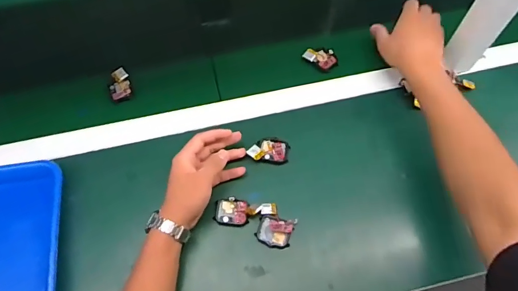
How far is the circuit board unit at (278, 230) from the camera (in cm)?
52.5
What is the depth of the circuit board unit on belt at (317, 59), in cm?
65.9
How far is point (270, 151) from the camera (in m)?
0.566
